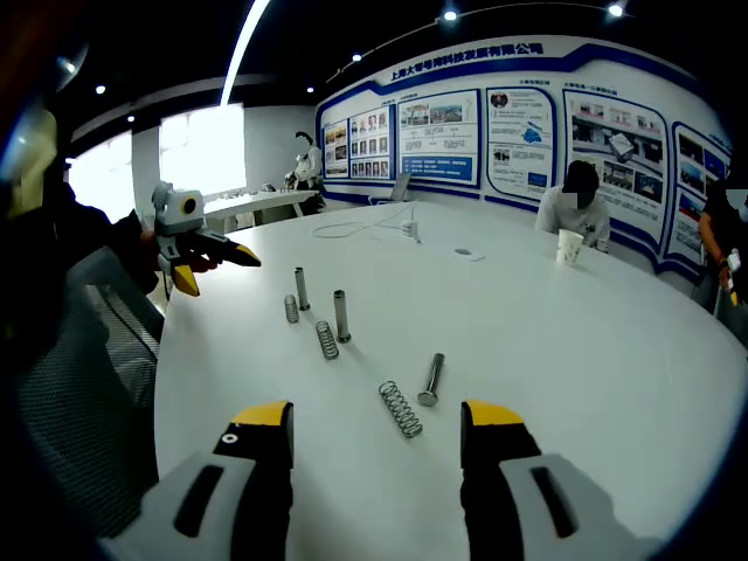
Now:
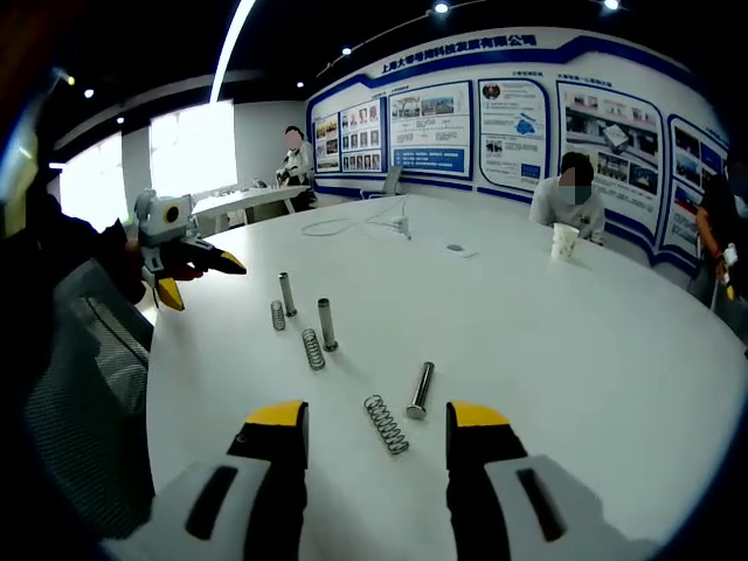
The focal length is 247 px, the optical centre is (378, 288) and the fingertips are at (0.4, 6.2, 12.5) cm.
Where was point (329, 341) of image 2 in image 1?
[342, 333]
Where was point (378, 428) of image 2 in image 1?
[392, 413]
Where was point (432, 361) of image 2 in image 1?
[442, 352]
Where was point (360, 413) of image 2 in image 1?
[374, 398]
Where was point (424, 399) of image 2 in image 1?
[435, 387]
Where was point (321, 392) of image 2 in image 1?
[335, 380]
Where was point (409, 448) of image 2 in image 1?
[422, 432]
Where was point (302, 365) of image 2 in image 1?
[315, 354]
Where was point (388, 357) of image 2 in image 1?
[400, 348]
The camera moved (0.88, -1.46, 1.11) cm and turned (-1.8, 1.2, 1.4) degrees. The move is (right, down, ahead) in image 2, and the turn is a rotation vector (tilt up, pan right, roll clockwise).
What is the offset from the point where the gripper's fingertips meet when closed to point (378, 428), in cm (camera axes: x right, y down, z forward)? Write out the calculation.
Same point in image 1: (392, 413)
Lens distortion: too large to triangulate
Estimated depth ≈ 17.4 cm
Right of the camera ≈ 0.0 cm
Down from the camera ≈ 11.2 cm
From the fingertips = (right, down, depth) − fingertips = (0.0, 11.2, 17.4) − (0.4, 6.2, 12.5) = (-0.4, 5.0, 4.9) cm
Between the fingers? no
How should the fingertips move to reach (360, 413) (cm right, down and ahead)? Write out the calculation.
Same point in image 1: (374, 398)
Lens distortion: too large to triangulate
Estimated depth ≈ 18.7 cm
Right of the camera ≈ -1.5 cm
Down from the camera ≈ 10.4 cm
From the fingertips = (right, down, depth) − fingertips = (-1.5, 10.4, 18.7) − (0.4, 6.2, 12.5) = (-1.9, 4.2, 6.2) cm
Between the fingers? no
